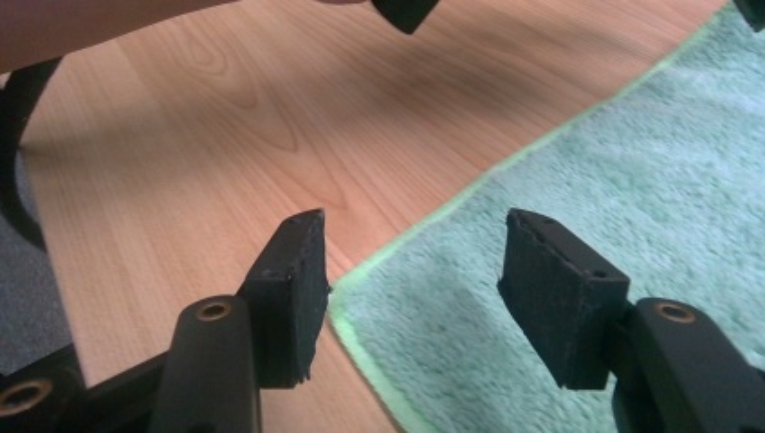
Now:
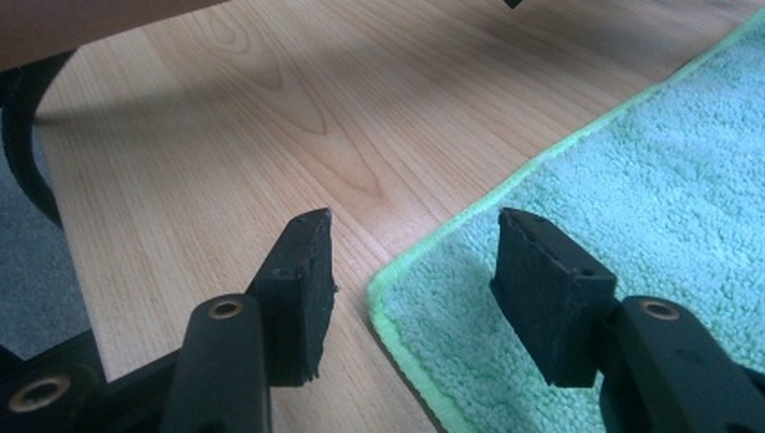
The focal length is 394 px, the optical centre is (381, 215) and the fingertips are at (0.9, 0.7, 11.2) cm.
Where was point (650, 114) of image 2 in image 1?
[592, 130]
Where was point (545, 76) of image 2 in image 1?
[502, 95]
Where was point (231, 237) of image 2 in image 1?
[206, 249]
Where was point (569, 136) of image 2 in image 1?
[519, 150]
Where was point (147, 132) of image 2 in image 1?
[126, 150]
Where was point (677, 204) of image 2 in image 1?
[612, 212]
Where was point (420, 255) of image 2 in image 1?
[379, 262]
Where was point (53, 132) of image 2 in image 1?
[37, 155]
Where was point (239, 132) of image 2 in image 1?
[214, 149]
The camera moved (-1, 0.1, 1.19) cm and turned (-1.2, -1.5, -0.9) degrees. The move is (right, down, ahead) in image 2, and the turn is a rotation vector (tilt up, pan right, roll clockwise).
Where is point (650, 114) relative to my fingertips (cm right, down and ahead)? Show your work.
Match in image 1: (592, 130)
Lens distortion: small
Without the rotation = (592, 130) rotated by (1.2, 1.5, 0.9) degrees = (608, 123)
Disparity in x = 608 - 650 = -42 px
Pixels from centre = 608 - 381 = 227 px
Depth = (focal length * move right - pixels from centre * move ahead) / disparity = (394 * (-1) - 227 * 1.19) / (-42) = (-394 - 270.13) / (-42) = -664.13 / (-42) = 15.8 cm
Right of the camera = (x - centre x) * depth / focal length = (650 - 381) * 15.8 / 394 = 10.8 cm
Down from the camera = (y - centre y) * depth / focal length = (114 - 215) * 15.8 / 394 = -4.1 cm
From the fingertips = (right, down, depth) - fingertips = (10.8, -4.1, 15.8) - (0.9, 0.7, 11.2) = (9.9, -4.8, 4.6) cm
Between the fingers? no
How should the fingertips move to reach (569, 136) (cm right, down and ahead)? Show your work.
Match in image 1: (519, 150)
Lens distortion: small
Without the rotation = (519, 150) rotated by (1.2, 1.5, 0.9) degrees = (532, 143)
Disparity in x = 532 - 569 = -37 px
Pixels from centre = 532 - 381 = 151 px
Depth = (focal length * move right - pixels from centre * move ahead) / disparity = (394 * (-1) - 151 * 1.19) / (-37) = (-394 - 179.69) / (-37) = -573.69 / (-37) = 15.5 cm
Right of the camera = (x - centre x) * depth / focal length = (569 - 381) * 15.5 / 394 = 7.4 cm
Down from the camera = (y - centre y) * depth / focal length = (136 - 215) * 15.5 / 394 = -3.1 cm
From the fingertips = (right, down, depth) - fingertips = (7.4, -3.1, 15.5) - (0.9, 0.7, 11.2) = (6.5, -3.8, 4.3) cm
Between the fingers? no
